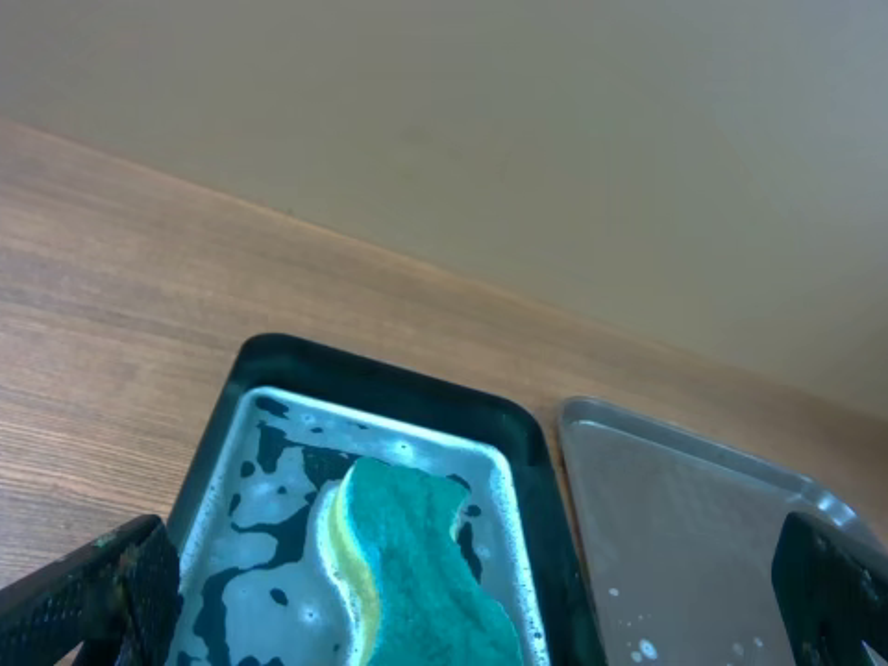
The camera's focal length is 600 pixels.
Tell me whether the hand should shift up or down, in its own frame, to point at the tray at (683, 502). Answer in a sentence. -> In gripper coordinates, the vertical direction toward the tray at (683, 502) is down.
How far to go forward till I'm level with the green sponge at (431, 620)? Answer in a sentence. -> The remaining forward travel before the fingers are even with the green sponge at (431, 620) is 10.0 centimetres.
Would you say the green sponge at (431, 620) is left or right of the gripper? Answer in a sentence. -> To reach the green sponge at (431, 620), the hand has to go left.
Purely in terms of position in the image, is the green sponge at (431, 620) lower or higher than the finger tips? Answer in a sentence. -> In the image, the green sponge at (431, 620) appears lower than the finger tips.
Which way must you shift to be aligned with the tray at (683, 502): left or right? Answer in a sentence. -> Aligning the TCP with the tray at (683, 502) requires a shift to the right.
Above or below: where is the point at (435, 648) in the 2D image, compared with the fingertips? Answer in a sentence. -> In the 2D image, the point at (435, 648) is below the fingertips.
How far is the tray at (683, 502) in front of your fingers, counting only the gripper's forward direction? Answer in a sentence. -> Only counting the approach direction, the tray at (683, 502) is forward of the fingertip plane by 27.7 centimetres.
